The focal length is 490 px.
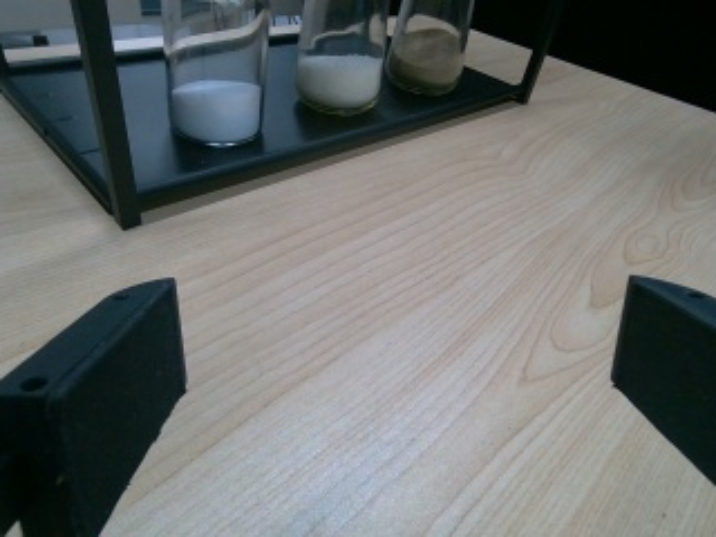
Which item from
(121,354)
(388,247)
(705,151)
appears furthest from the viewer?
(705,151)

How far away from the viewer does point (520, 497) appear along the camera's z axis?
0.514 ft

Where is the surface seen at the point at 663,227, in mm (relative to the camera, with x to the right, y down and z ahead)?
(197, -27, 317)

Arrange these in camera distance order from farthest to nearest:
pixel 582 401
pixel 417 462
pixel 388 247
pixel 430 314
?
pixel 388 247
pixel 430 314
pixel 582 401
pixel 417 462

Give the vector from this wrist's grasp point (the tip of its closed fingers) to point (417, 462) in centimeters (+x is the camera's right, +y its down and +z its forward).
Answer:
(1.3, 5.6, 4.7)

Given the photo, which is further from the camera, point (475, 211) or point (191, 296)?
point (475, 211)

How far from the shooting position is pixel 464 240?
270 millimetres

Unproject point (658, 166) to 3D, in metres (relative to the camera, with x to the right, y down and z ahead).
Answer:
(0.244, -0.083, 0.398)

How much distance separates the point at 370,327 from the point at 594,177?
24.9 cm

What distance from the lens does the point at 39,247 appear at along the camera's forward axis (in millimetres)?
216

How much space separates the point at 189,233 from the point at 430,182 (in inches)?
6.25

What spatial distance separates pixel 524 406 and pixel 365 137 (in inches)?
8.48

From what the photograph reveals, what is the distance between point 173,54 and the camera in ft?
0.87

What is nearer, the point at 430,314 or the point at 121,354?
the point at 121,354

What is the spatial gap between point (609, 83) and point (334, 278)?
53.3 cm

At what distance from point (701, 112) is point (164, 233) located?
1.946 ft

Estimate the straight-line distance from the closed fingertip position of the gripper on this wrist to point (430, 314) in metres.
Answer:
0.11

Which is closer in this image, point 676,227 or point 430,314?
point 430,314

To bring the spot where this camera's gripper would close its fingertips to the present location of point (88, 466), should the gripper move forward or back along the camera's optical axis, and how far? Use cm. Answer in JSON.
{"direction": "back", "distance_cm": 5.1}

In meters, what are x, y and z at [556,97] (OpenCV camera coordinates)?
(0.207, -0.179, 0.511)

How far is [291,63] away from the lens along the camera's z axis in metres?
0.43

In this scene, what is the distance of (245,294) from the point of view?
0.692 ft

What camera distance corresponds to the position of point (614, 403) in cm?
19.3

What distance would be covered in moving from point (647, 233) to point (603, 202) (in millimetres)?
37

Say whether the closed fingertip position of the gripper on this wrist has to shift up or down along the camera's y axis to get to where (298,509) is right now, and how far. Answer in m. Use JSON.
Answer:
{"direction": "down", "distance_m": 0.064}

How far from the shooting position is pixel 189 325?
191 millimetres

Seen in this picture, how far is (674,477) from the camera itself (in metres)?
0.17
